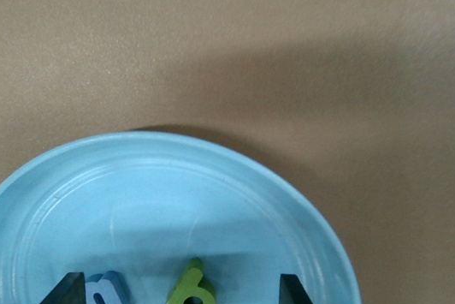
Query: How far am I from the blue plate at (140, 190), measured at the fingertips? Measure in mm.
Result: 55
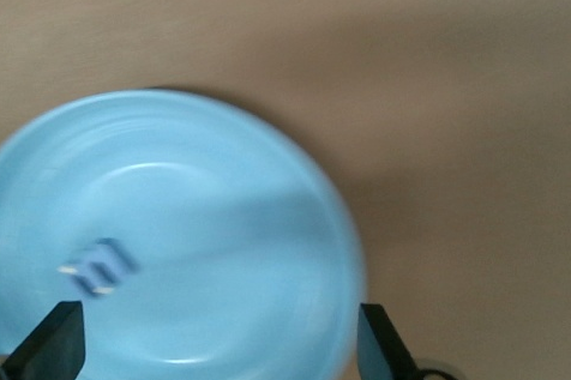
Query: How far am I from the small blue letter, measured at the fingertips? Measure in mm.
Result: 102
